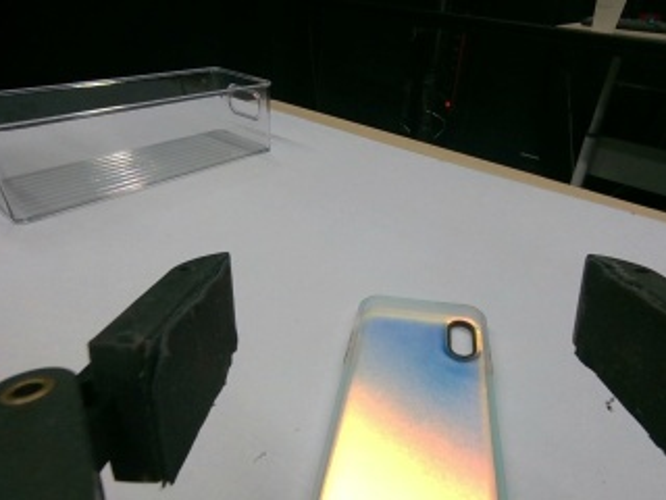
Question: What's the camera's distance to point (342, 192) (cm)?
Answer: 41.7 centimetres

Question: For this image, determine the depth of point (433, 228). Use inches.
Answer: 14.4 inches

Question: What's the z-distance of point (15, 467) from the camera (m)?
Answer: 0.050 metres

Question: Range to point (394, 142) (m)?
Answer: 0.602 metres

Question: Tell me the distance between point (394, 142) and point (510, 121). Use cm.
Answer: 140.6 centimetres

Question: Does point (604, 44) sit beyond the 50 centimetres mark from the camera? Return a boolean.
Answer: true

